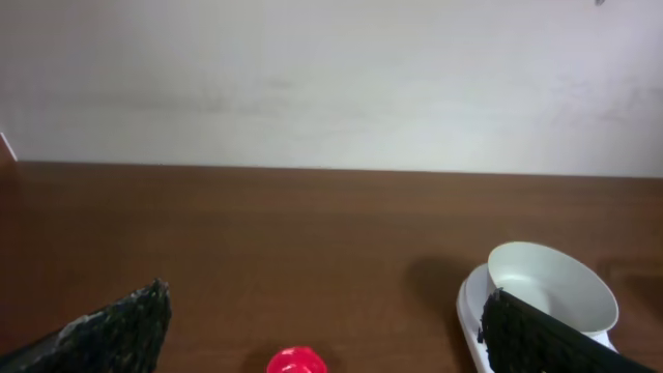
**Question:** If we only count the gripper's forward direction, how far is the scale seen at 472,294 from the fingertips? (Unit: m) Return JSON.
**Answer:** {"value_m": 0.222}

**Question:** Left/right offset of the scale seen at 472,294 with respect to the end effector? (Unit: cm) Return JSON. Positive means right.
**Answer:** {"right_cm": 16.3}

